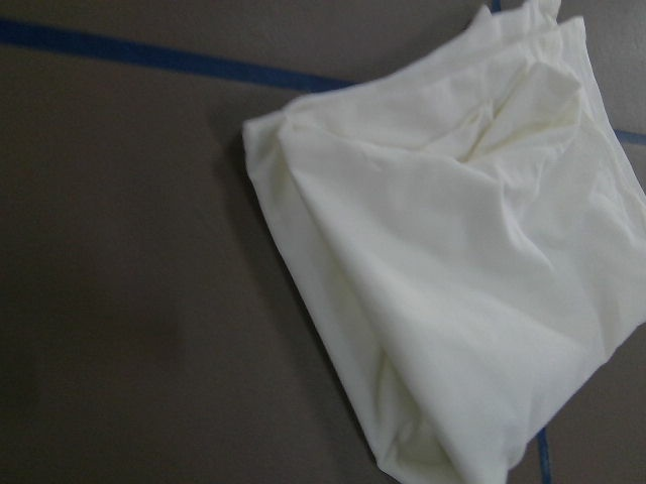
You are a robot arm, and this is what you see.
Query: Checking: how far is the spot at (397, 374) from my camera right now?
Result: 244 mm
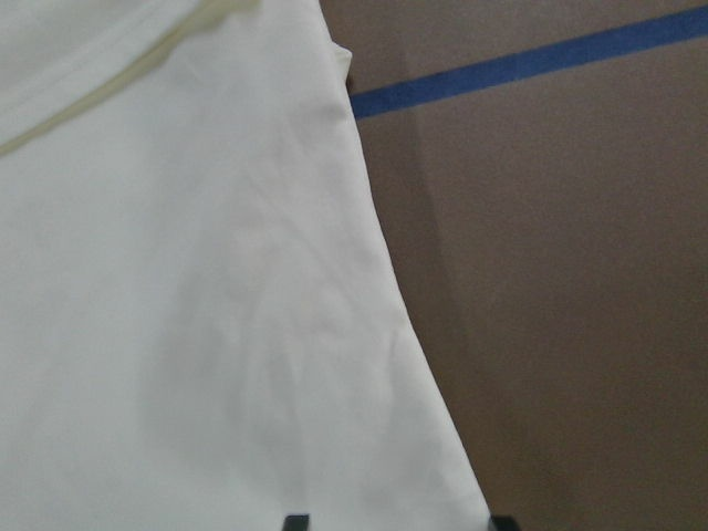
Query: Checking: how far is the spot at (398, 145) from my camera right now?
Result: 191 mm
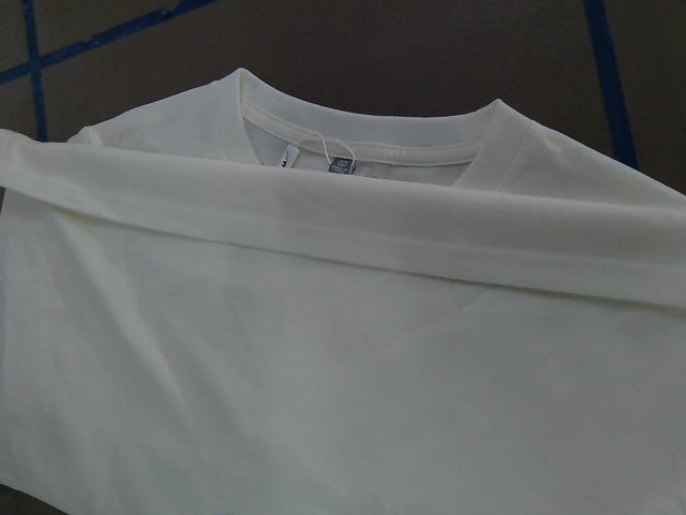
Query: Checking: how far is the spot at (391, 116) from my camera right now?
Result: 304 mm
